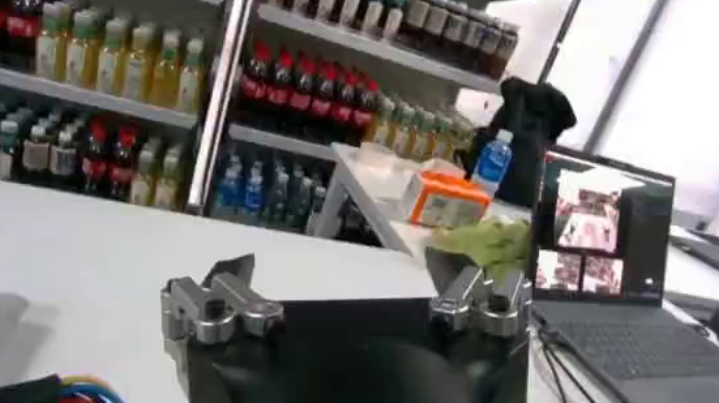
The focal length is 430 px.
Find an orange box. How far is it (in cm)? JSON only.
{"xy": [445, 202], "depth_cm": 82.2}
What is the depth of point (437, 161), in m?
0.915
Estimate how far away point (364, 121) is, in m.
1.404
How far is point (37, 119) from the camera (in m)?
1.296
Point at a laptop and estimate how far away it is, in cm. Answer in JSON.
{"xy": [604, 200], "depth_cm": 71.5}
